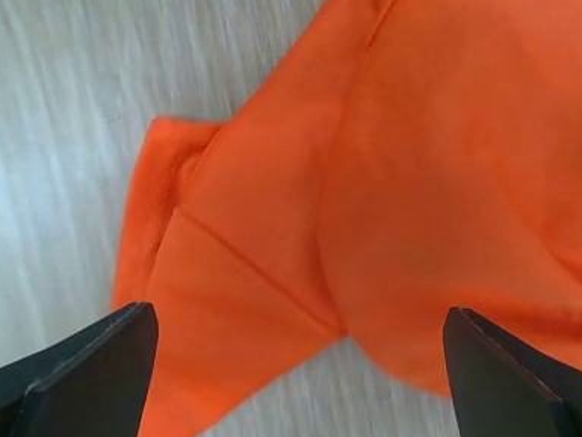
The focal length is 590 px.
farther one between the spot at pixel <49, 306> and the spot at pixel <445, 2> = spot at pixel <49, 306>
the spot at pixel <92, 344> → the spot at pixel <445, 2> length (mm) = 150
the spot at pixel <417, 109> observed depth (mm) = 191
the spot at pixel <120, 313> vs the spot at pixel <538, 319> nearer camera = spot at pixel <120, 313>
